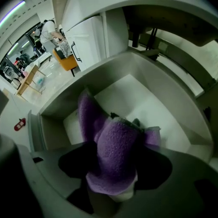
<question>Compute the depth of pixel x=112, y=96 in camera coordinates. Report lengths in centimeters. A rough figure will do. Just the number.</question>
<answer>13</answer>
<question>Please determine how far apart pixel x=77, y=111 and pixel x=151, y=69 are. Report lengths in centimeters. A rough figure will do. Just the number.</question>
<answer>16</answer>
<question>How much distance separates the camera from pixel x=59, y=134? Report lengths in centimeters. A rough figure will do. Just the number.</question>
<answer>11</answer>
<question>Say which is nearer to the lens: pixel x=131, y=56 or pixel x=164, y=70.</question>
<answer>pixel x=164, y=70</answer>
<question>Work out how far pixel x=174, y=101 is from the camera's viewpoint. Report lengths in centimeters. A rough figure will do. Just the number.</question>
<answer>8</answer>
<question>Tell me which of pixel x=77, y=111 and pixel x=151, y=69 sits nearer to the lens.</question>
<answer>pixel x=151, y=69</answer>
